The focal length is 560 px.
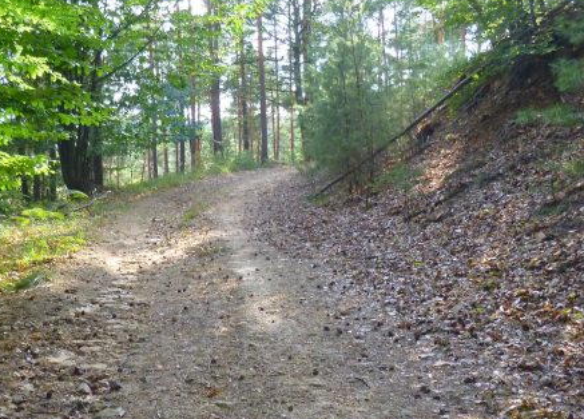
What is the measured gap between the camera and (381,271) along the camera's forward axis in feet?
31.7

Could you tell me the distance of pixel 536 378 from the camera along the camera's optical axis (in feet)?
18.2

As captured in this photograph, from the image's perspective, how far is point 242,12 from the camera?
1121cm

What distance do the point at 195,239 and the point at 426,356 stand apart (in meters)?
7.74

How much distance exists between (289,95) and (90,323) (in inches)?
1076

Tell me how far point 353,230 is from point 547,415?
811 cm

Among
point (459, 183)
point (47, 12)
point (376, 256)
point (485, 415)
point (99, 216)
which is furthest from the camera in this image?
point (99, 216)

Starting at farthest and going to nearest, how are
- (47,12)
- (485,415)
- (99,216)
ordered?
(99,216)
(47,12)
(485,415)

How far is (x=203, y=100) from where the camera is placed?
35598mm

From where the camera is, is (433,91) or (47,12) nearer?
(47,12)

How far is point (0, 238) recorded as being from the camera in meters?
12.2

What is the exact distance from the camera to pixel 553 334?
6353mm

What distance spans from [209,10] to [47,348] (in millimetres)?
19477

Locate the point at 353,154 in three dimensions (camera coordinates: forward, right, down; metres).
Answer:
(15.70, 1.61, -1.52)

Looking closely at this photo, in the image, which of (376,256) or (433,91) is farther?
(433,91)

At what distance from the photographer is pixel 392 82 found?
15.4 metres

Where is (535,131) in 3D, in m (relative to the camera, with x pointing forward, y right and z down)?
(13.19, 5.24, -1.72)

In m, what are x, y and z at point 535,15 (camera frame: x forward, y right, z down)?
(12.20, 4.85, -3.96)

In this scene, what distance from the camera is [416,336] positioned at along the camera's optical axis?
22.4ft

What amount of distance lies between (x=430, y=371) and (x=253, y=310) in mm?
2831

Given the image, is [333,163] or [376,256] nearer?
[376,256]

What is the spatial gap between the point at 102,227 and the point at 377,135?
7.82 meters

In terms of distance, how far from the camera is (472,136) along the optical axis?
49.9 feet
